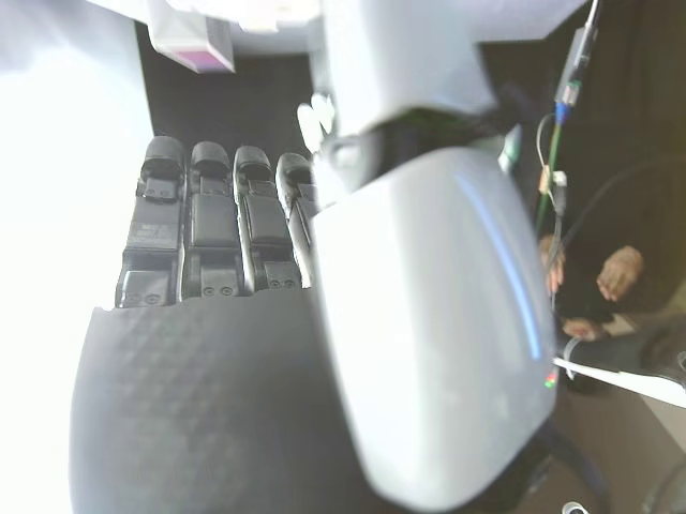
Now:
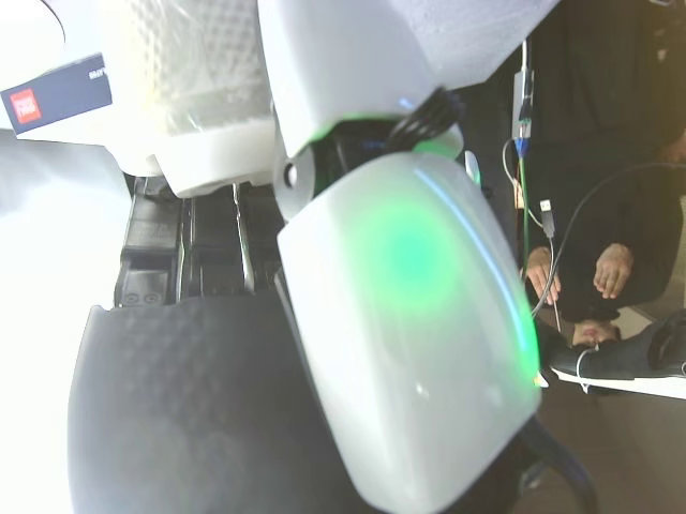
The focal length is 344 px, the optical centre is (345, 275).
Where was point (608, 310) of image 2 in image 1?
[604, 312]
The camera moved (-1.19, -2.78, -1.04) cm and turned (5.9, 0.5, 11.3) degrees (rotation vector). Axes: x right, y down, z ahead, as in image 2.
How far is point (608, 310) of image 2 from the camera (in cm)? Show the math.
Same point in image 1: (604, 312)
Lens distortion: too large to triangulate
Depth by eye ~ 55.6 cm
